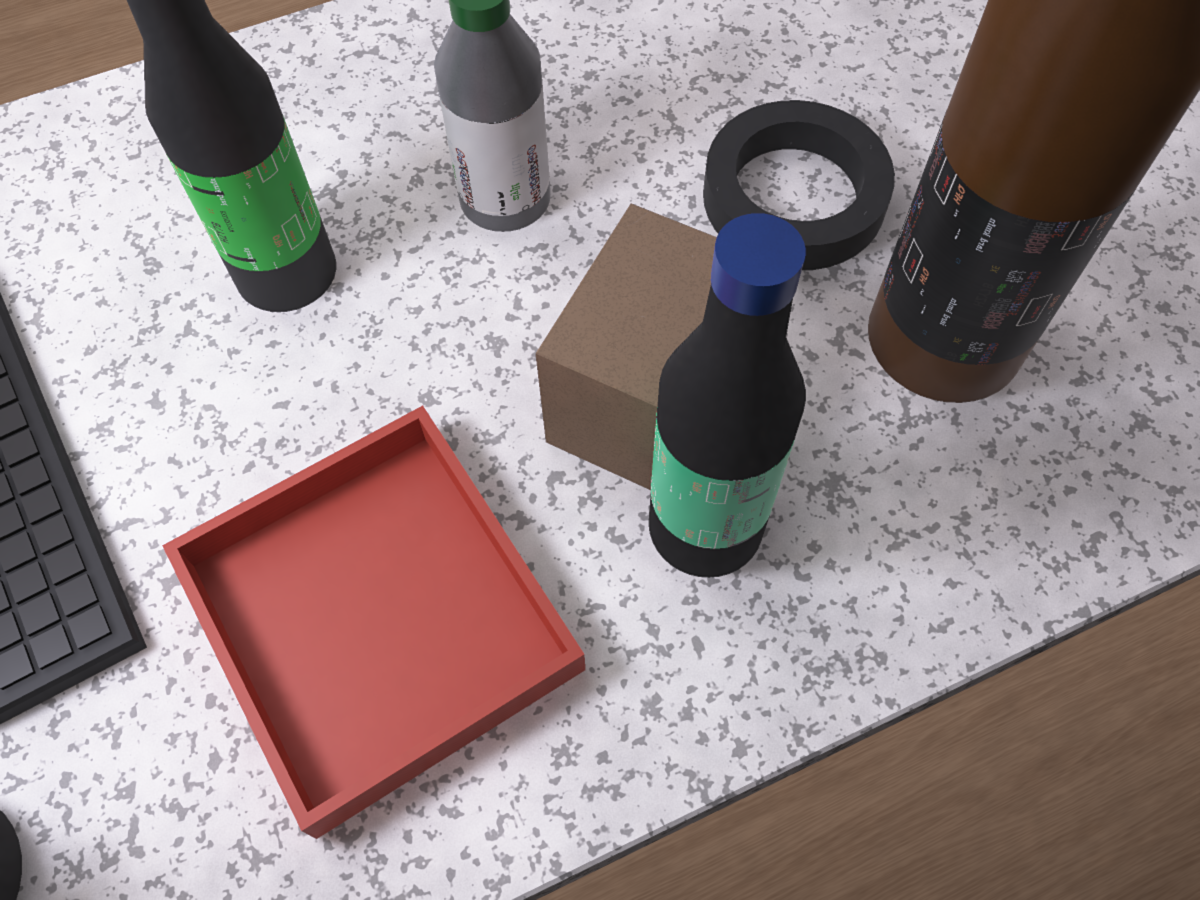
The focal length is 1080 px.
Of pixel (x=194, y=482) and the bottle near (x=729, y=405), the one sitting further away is pixel (x=194, y=482).
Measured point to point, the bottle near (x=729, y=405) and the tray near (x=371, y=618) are 23.1 centimetres apart.
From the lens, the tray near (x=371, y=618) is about 54.0 centimetres away.
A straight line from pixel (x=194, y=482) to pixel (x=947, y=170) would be 40.8 centimetres long.
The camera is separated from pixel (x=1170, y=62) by 38.5 centimetres.
